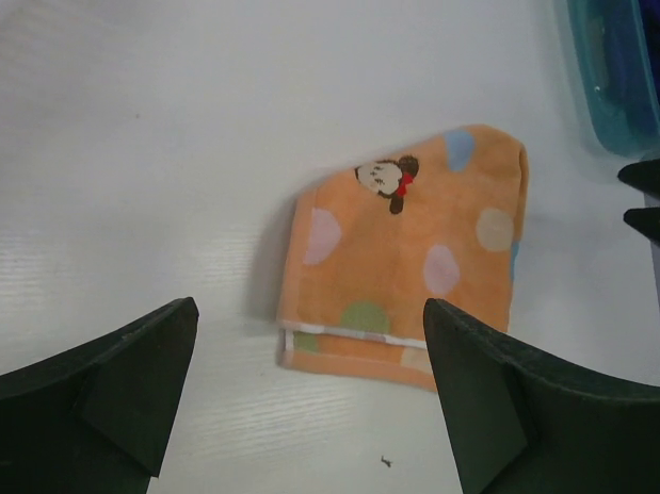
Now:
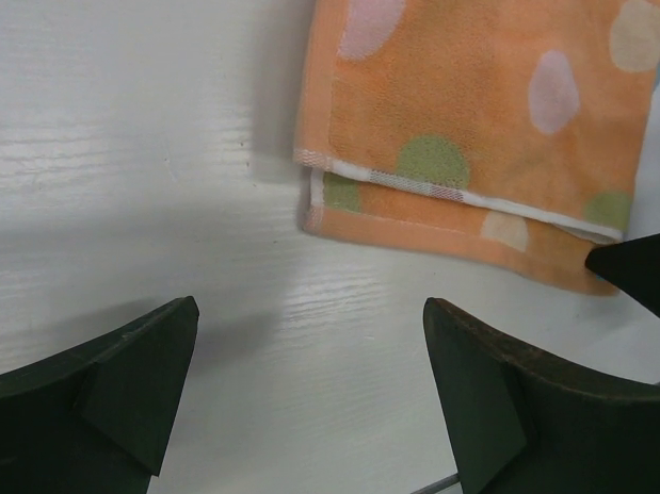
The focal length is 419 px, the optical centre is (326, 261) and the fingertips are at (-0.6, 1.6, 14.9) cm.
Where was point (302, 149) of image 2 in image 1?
[282, 319]
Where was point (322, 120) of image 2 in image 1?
[294, 301]
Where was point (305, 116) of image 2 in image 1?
[284, 299]
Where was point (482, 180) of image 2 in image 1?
[398, 327]
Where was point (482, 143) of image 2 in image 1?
[396, 304]
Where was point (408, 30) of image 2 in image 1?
[345, 244]
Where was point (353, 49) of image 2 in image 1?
[312, 259]
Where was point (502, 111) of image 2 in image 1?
[408, 284]
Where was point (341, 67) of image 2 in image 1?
[305, 269]
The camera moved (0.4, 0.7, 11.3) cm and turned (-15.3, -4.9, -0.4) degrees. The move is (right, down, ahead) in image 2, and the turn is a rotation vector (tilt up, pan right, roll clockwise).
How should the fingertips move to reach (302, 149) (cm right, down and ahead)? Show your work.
Same point in image 1: (282, 319)
Lens distortion: small
With the camera's turn undone = (282, 319) rotated by (15.3, 4.9, 0.4) degrees = (318, 206)
Parallax in y = 206 − 149 = 57 px
Pixels from centre = 206 − 261 = -55 px
Depth = (focal length × move down − pixels from centre × move ahead) ÷ parallax = (419 × 0.7 − (-55) × 11.3) ÷ 57 = (293.3 − (-621.5)) ÷ 57 = 914.8 ÷ 57 = 16.0 cm
Right of the camera = (x − centre x) × depth ÷ focal length = (302 − 326) × 16.0 ÷ 419 = -0.9 cm
Down from the camera = (y − centre y) × depth ÷ focal length = (149 − 261) × 16.0 ÷ 419 = -4.3 cm
Offset = (right, down, depth) − fingertips = (-0.9, -4.3, 16.0) − (-0.6, 1.6, 14.9) = (-0.3, -5.9, 1.1) cm
Is that point where the fingertips would close? no
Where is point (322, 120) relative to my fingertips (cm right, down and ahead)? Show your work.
Same point in image 1: (294, 301)
Lens distortion: small
With the camera's turn undone = (294, 301) rotated by (15.3, 4.9, 0.4) degrees = (330, 188)
Parallax in y = 188 − 120 = 68 px
Pixels from centre = 188 − 261 = -73 px
Depth = (focal length × move down − pixels from centre × move ahead) ÷ parallax = (419 × 0.7 − (-73) × 11.3) ÷ 68 = (293.3 − (-824.9)) ÷ 68 = 1118.2 ÷ 68 = 16.4 cm
Right of the camera = (x − centre x) × depth ÷ focal length = (322 − 326) × 16.4 ÷ 419 = -0.2 cm
Down from the camera = (y − centre y) × depth ÷ focal length = (120 − 261) × 16.4 ÷ 419 = -5.5 cm
Offset = (right, down, depth) − fingertips = (-0.2, -5.5, 16.4) − (-0.6, 1.6, 14.9) = (0.4, -7.1, 1.5) cm
Is that point where the fingertips would close? no
